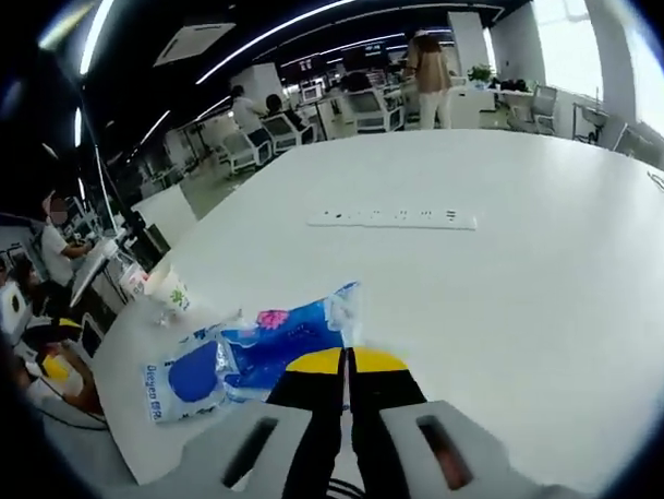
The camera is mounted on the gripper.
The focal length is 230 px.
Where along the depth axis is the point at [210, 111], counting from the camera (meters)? Approximately 4.27 meters.
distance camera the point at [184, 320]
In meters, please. Approximately 0.33 meters.
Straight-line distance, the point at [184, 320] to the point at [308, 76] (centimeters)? Approximately 365 centimeters.
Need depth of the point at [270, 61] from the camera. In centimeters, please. Approximately 396 centimeters.
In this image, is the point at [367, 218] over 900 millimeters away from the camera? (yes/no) No.
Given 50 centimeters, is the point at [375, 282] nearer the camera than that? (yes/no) Yes.
